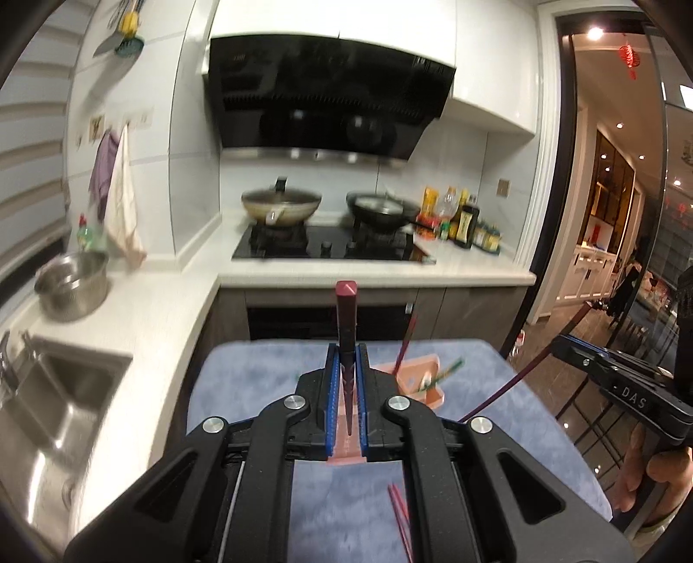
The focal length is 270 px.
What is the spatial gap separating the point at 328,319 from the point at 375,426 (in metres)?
0.85

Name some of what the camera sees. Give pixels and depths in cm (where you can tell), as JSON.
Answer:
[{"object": "pink utensil basket", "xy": [418, 383], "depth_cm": 39.0}, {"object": "sink", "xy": [51, 403]}, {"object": "dark red chopstick", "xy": [346, 312]}, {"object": "steel pot", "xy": [71, 286]}, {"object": "blue cloth", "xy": [259, 373], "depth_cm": 50.0}]

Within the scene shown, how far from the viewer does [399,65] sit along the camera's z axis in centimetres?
69.9

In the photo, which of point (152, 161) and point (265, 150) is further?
point (265, 150)

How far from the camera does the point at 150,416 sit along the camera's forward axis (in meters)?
0.29

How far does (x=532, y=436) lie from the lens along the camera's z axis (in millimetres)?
355

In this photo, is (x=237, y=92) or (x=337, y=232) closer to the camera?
(x=237, y=92)

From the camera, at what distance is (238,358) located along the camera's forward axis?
0.53 m

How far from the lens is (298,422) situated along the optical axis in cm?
7.3

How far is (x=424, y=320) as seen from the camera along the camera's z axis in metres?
1.00

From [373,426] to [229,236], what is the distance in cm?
111.1

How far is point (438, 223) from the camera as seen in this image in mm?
1279

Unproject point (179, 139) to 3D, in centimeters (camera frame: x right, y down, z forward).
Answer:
(-50.4, -42.6, 60.3)

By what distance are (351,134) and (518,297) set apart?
3.504 feet

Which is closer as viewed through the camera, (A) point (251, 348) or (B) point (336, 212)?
(A) point (251, 348)

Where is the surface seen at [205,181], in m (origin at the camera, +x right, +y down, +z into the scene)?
(-0.578, -0.407, 0.925)

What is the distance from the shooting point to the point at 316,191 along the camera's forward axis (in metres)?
1.26

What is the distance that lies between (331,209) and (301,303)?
634 mm
